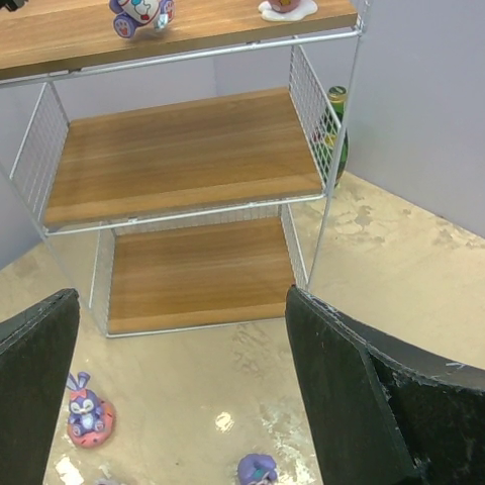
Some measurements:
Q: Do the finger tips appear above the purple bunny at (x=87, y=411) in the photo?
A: Yes
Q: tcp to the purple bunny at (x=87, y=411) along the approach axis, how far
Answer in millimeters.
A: About 81 mm
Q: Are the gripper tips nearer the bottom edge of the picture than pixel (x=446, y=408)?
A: No
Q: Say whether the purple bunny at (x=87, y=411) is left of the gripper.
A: Yes
